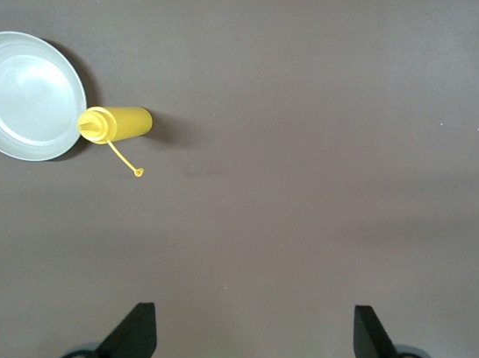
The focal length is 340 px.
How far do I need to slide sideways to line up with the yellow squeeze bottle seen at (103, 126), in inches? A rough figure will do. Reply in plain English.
The side-to-side move that centers the gripper on the yellow squeeze bottle seen at (103, 126) is 8 inches left.
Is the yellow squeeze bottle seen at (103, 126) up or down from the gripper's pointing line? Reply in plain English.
In gripper coordinates, pointing straight at the yellow squeeze bottle seen at (103, 126) requires the gripper to move up.
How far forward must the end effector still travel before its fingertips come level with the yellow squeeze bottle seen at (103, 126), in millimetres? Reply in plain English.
Counting only the direction the gripper points, the yellow squeeze bottle seen at (103, 126) is ahead of the jaw tips by 277 millimetres.
